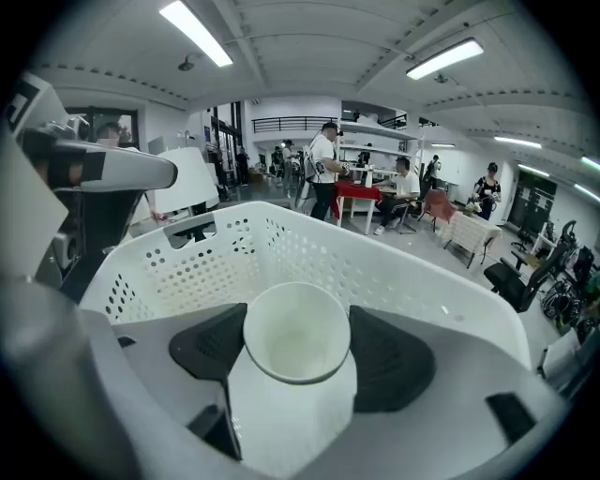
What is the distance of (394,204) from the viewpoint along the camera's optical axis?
73.97 inches

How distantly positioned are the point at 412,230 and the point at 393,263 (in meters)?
2.925

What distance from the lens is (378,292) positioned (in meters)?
0.120

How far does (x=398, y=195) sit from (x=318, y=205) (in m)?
1.379

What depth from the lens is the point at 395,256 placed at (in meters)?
0.103

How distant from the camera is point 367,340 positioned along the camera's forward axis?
6.4 cm

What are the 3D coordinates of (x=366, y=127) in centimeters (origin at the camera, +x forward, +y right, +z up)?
(202.3, 118.0, 199.9)

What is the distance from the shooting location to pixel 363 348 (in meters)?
0.066

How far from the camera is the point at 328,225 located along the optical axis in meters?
0.149

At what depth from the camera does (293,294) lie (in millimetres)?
99

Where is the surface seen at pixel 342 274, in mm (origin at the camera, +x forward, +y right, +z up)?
(148, 46, -39)

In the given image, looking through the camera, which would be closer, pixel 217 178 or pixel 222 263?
pixel 222 263

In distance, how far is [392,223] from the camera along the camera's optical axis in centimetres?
221.2

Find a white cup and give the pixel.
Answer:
(296,330)

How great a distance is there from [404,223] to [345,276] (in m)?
3.091

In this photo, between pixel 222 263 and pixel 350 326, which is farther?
pixel 222 263

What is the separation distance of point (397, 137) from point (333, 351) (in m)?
3.742

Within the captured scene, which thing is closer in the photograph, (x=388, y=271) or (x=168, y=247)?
(x=388, y=271)
